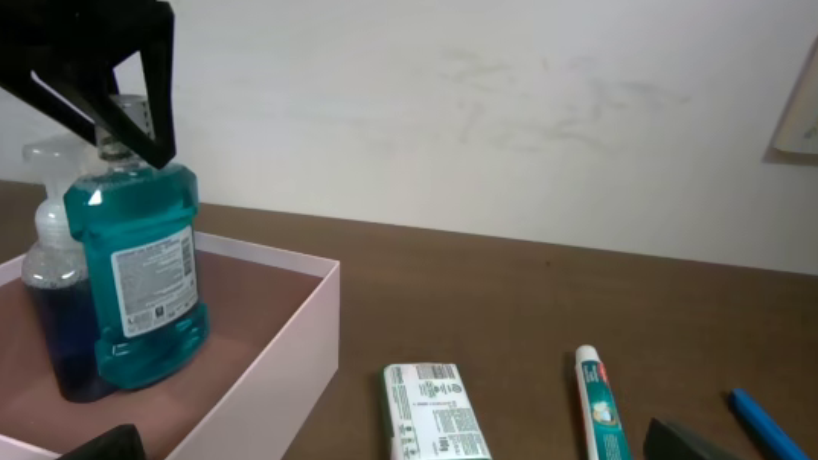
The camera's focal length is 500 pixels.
<question>Hey, is the bottle at (131, 204) within 290 millimetres of your fingertips right now? (Y/N)</question>
<answer>Y</answer>
<question>What's the forward offset of the green-and-white carton at (439, 450) from the fingertips along the tool axis in mm?</question>
<answer>142 millimetres</answer>
<question>What's the horizontal offset of the green-and-white carton at (439, 450) from the tool tip in this view in mm?</question>
<answer>right by 31 millimetres</answer>
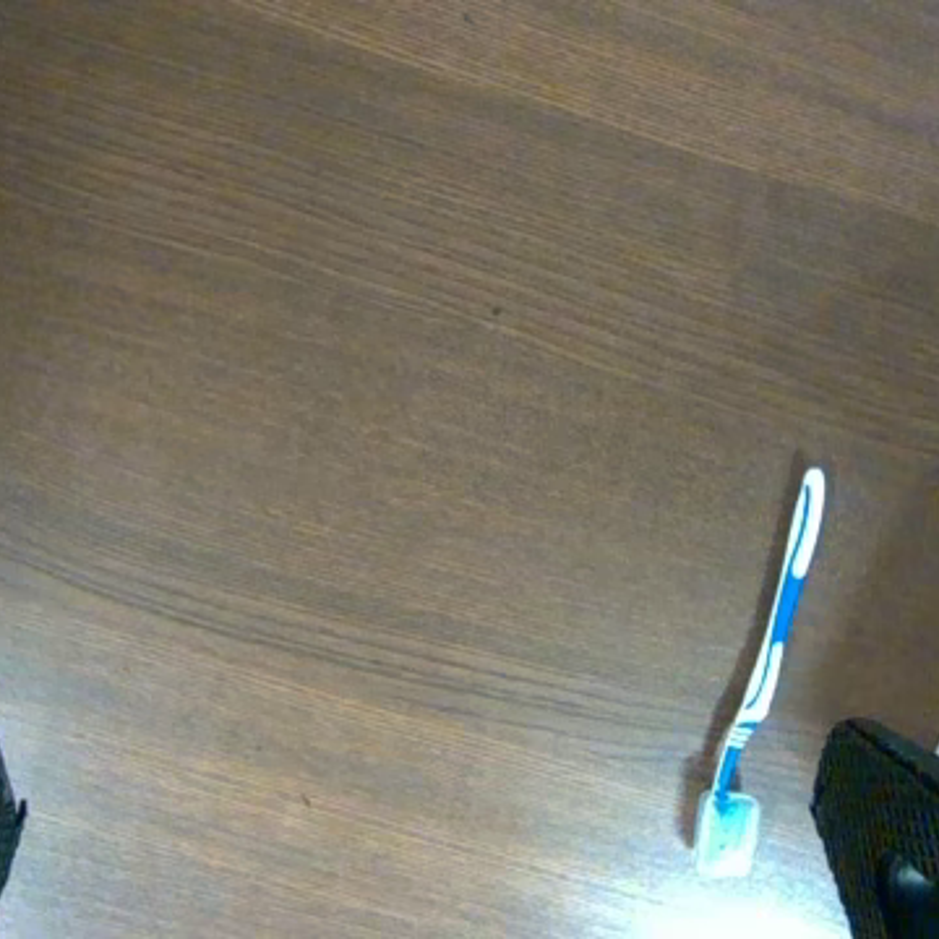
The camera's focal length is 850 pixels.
<question>Hey, is the blue-and-white toothbrush within 500 millimetres of your fingertips right now? (Y/N)</question>
<answer>Y</answer>
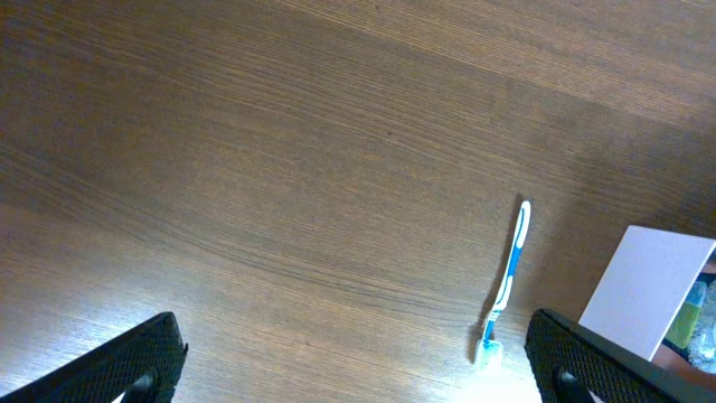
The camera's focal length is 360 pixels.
<question>Hey, is the blue-and-white toothbrush within 600 millimetres of your fingertips right now? (Y/N)</question>
<answer>Y</answer>
